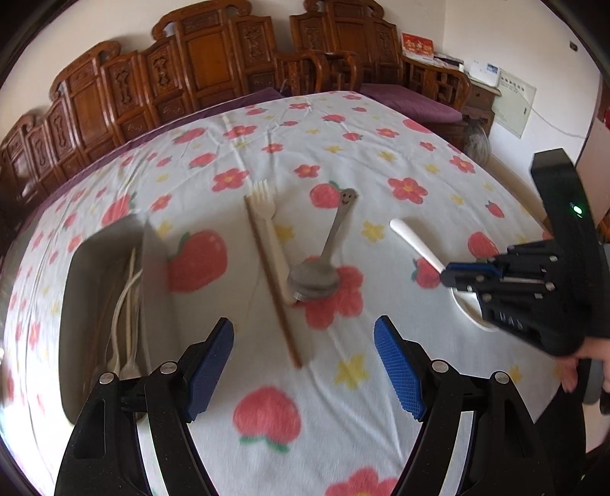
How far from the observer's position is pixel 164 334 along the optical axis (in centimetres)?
15.1

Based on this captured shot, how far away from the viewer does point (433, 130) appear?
814 mm

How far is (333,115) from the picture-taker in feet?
1.43

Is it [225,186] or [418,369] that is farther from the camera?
[225,186]

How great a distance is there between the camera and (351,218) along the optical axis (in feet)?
0.82

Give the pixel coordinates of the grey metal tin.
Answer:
(153,267)

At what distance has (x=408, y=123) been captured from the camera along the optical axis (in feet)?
1.38

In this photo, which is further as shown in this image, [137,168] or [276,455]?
[137,168]

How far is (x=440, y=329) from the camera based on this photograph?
0.560 ft

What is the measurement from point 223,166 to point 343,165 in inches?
7.17

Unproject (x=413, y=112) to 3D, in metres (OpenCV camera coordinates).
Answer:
(0.433, -0.587, 0.727)

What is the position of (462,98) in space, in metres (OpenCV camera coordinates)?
(0.813, -0.831, 0.782)

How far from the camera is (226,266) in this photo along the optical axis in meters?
0.22

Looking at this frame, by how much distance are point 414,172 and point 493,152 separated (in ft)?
5.39

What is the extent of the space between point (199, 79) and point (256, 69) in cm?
29.2

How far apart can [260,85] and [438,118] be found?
0.87 m

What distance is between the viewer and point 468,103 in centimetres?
89.1
